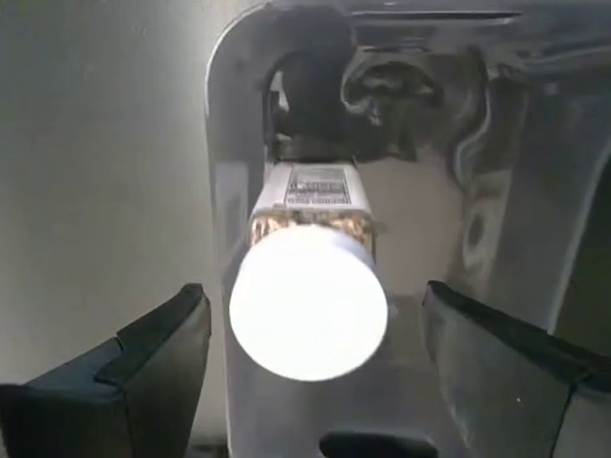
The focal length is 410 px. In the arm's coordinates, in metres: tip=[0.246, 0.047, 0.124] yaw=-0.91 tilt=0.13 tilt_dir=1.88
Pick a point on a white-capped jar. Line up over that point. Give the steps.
White-capped jar: pixel (308, 302)
Where the gripper would land: (315, 294)
Gap right in the image ≈ -0.002 m
Gap up in the image ≈ -0.002 m
Image right, in the arm's axes = (cos(yaw), sin(yaw)) = (cos(-0.91), sin(-0.91)) = (0.614, -0.790)
Image up, in the arm's axes = (-sin(yaw), cos(yaw)) = (0.790, 0.614)
Move = gap right · image right + gap up · image up = -0.002 · (0.614, -0.790) + (-0.002) · (0.790, 0.614) = (-0.003, 0.000) m
New position = tip + move = (0.246, 0.047) + (-0.003, 0.000) = (0.243, 0.047) m
Length of the move = √((-0.003)² + 0.000²) = 0.003 m
Lined up already (within 0.02 m)? 0.003 < 0.02, so yes
